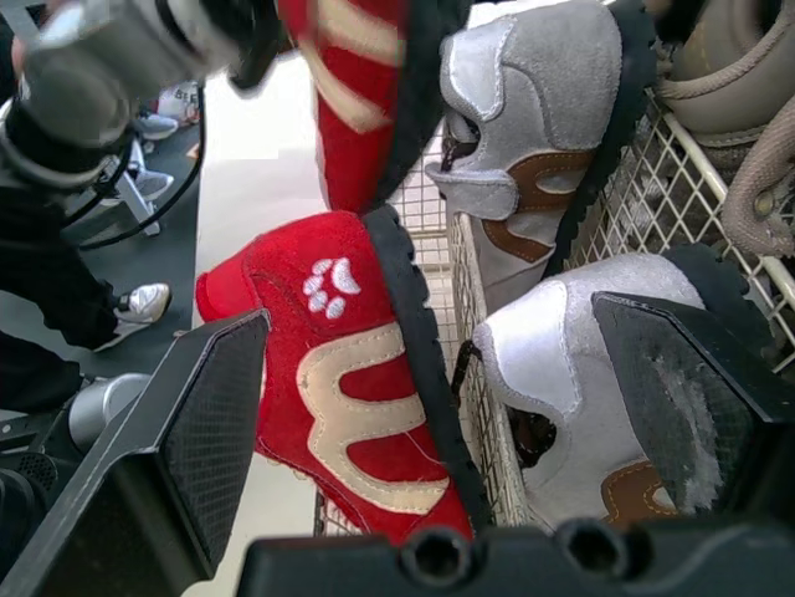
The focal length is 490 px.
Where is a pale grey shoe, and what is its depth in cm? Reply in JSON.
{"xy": [544, 83], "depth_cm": 15.3}
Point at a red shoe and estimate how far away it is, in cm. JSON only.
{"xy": [357, 411], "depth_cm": 14.4}
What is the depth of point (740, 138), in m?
0.14
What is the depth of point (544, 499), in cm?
13.3
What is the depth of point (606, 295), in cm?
11.0
